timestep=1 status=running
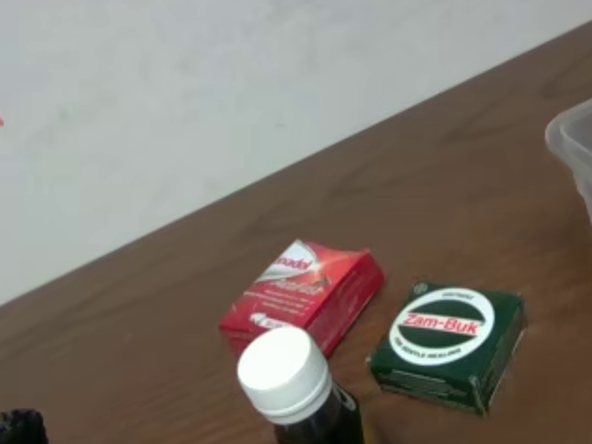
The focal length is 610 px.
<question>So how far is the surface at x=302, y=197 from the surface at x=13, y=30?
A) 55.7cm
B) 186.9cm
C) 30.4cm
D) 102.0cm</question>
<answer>C</answer>
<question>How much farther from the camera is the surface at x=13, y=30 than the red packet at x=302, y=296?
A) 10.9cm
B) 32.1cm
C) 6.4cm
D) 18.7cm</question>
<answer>D</answer>
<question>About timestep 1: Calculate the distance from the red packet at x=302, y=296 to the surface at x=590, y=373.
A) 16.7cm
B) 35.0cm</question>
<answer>A</answer>
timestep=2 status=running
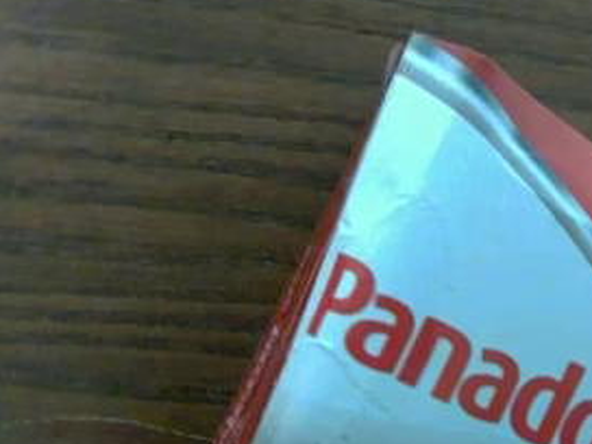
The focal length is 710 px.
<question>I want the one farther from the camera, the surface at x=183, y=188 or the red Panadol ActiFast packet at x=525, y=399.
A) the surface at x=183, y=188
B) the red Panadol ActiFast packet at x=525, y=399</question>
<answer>A</answer>
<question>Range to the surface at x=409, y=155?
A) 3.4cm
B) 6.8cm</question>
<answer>B</answer>
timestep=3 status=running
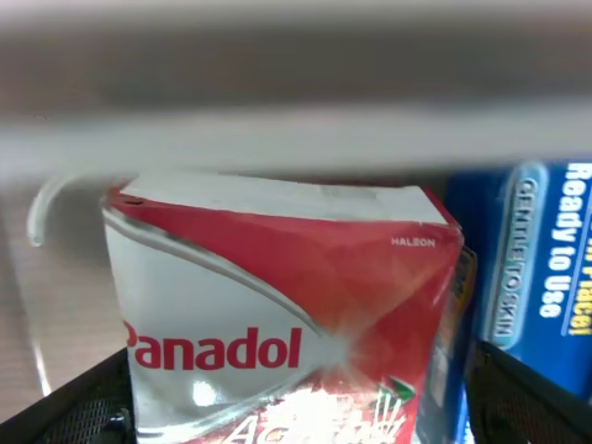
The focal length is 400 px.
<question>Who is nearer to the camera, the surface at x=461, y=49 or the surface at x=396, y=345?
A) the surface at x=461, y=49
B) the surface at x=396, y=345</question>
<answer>B</answer>
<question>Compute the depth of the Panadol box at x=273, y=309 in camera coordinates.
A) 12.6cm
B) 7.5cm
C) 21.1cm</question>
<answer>B</answer>
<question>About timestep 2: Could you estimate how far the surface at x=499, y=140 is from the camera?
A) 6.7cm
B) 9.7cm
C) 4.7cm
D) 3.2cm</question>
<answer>A</answer>
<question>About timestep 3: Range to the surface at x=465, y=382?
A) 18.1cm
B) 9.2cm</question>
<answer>B</answer>
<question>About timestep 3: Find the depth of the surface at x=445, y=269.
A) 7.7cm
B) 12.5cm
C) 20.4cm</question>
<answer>A</answer>
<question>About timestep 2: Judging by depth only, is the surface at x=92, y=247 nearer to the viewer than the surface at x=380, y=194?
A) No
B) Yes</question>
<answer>A</answer>
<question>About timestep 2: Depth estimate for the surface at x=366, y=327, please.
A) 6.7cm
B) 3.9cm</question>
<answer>A</answer>
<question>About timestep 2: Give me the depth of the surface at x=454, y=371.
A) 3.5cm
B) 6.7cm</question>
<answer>B</answer>
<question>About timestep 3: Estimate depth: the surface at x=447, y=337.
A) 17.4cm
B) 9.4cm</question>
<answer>B</answer>
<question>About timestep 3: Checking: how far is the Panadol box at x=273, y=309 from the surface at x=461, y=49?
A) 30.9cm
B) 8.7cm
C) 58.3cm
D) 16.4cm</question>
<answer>B</answer>
